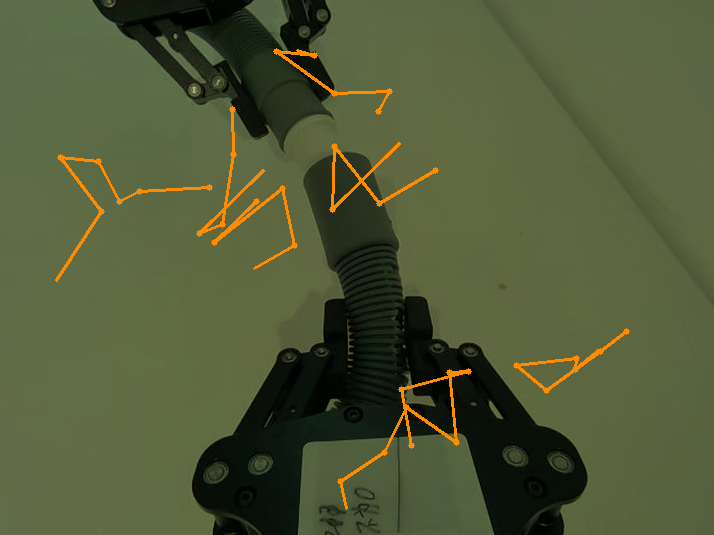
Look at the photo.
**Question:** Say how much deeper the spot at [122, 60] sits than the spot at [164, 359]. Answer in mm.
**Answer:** roughly 68 mm

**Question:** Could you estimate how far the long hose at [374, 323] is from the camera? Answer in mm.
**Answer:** roughly 161 mm

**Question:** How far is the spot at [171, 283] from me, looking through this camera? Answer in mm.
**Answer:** roughly 275 mm

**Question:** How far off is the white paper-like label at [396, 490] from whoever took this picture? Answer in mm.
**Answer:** roughly 100 mm

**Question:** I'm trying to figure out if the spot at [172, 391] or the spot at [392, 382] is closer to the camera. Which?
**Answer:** the spot at [392, 382]

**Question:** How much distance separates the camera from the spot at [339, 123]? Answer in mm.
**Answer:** roughly 346 mm

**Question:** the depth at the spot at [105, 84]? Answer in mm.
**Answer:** roughly 318 mm

